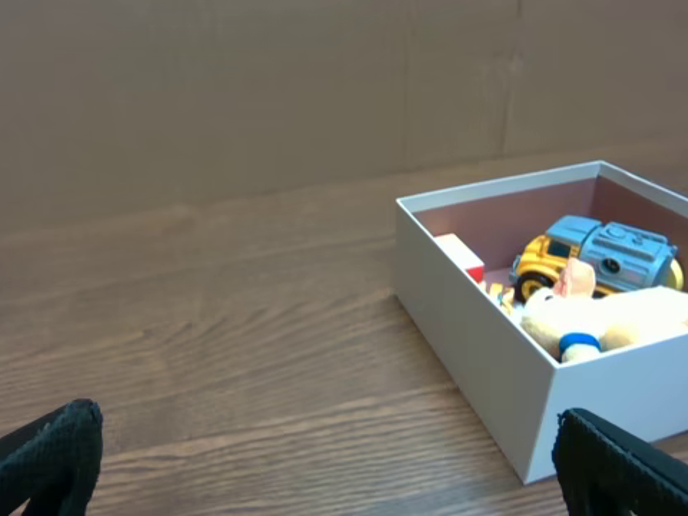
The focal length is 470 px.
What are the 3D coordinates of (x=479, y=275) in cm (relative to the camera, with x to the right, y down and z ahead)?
(10.1, 1.3, 35.0)

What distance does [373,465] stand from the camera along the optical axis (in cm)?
27.3

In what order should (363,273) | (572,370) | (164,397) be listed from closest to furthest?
(572,370) < (164,397) < (363,273)

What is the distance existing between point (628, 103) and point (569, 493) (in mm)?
726

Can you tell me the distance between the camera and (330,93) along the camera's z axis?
56.6 cm

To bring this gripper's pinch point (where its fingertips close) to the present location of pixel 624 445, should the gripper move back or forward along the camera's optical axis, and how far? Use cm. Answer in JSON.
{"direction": "back", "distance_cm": 1.8}

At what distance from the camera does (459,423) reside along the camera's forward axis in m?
0.294

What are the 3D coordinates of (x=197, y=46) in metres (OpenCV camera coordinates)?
(-0.162, -0.233, 0.507)

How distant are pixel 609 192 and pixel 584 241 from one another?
0.082 metres

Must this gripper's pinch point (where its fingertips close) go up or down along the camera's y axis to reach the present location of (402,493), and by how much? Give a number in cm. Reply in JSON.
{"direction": "down", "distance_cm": 9.6}

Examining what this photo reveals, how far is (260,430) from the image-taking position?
0.297 meters

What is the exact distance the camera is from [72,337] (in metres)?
0.385

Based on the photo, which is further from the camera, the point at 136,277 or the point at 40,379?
the point at 136,277

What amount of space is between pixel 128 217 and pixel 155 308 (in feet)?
0.716

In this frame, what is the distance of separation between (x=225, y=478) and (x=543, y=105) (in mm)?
605

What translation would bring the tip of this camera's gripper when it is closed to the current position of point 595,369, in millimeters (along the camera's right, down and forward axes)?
(119, 17, 121)

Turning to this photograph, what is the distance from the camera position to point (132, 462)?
11.05 inches

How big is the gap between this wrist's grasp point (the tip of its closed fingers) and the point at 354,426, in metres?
0.214

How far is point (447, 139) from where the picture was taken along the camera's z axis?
0.633 metres

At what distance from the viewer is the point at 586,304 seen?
1.016 ft

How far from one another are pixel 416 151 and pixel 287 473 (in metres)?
0.468

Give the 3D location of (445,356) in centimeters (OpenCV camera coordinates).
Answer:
(7.1, 6.9, 33.1)

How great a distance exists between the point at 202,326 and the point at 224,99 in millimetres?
288

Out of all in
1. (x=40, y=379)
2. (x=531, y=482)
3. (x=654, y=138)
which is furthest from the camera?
(x=654, y=138)

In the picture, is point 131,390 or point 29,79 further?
point 29,79

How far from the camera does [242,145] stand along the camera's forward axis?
573mm

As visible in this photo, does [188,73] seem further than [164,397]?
Yes
